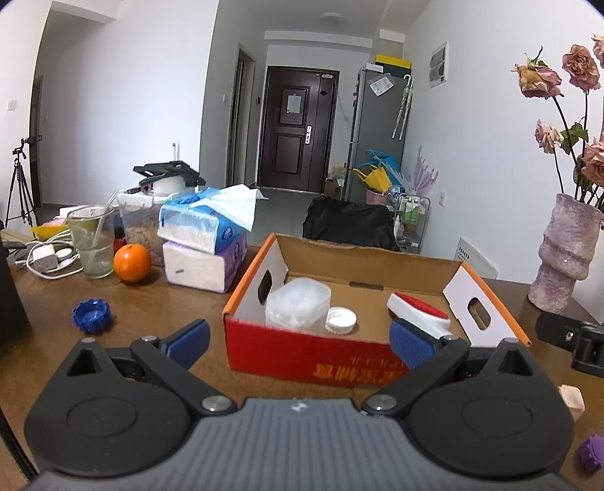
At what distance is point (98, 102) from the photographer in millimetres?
2229

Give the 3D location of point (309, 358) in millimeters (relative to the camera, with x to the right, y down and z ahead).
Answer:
(8, 98, 247)

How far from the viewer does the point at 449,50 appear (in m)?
1.46

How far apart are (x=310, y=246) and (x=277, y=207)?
3273 millimetres

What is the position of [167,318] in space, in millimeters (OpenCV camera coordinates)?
(-172, 86, 329)

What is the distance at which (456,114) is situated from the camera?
58.16 inches

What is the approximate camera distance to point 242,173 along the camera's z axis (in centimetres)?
386.5

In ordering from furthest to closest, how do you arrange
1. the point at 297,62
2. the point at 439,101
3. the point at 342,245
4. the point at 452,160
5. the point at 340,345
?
the point at 297,62
the point at 439,101
the point at 452,160
the point at 342,245
the point at 340,345

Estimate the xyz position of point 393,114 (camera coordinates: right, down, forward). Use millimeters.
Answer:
(971, -1431, 2588)

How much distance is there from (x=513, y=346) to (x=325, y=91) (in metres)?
4.79

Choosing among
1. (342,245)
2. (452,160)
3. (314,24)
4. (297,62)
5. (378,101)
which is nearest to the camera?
(342,245)

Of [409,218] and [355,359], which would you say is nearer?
[355,359]

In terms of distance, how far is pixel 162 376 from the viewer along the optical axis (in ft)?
0.22

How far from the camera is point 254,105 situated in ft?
12.69

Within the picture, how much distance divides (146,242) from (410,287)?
1.502 ft

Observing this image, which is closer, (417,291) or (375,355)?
(375,355)

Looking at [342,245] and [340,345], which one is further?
[342,245]

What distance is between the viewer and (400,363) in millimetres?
239

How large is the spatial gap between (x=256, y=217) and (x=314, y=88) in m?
2.50

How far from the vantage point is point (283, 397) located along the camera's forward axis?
0.803 ft

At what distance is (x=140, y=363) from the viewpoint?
0.251 ft

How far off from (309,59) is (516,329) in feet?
15.71

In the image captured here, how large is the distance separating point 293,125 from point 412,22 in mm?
2566
